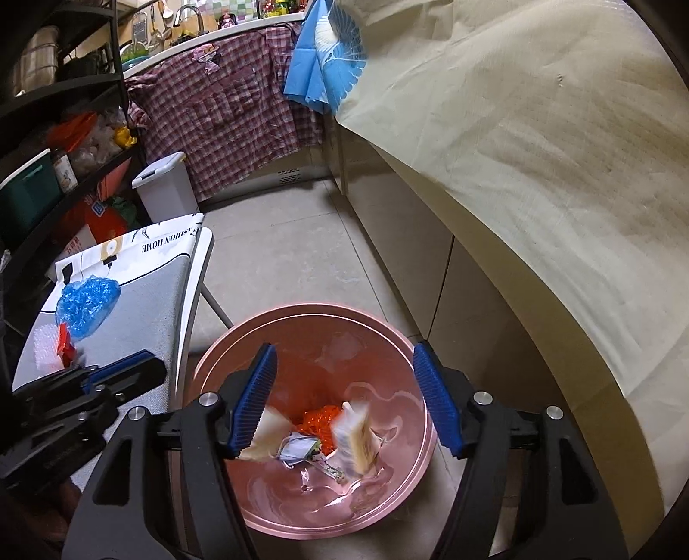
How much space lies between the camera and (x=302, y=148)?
1.000m

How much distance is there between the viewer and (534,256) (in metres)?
0.093

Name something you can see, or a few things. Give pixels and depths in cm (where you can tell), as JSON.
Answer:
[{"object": "pale packet", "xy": [357, 435], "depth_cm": 33.6}, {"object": "blue plastic bag", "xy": [88, 303]}, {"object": "red wrapper", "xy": [64, 340]}, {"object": "grey table", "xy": [147, 310], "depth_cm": 25.8}]

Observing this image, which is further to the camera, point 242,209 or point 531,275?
point 242,209

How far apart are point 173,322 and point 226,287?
0.542 metres

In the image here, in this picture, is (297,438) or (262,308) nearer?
(297,438)

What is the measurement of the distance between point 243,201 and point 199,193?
8.61 inches

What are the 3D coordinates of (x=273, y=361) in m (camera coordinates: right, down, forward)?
(-0.030, 0.034, 0.108)

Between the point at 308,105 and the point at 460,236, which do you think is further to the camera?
the point at 308,105

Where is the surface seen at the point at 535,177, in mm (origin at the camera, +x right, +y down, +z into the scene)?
(84, -46, 87)

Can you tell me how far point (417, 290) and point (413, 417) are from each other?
24.3 cm

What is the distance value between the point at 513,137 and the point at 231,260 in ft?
2.875

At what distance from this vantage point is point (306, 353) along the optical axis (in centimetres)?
33.9

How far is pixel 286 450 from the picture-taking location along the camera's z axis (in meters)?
0.372

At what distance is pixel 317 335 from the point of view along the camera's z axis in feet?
1.056

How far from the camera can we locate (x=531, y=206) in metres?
0.092

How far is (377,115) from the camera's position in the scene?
22.9cm

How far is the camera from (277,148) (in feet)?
3.243
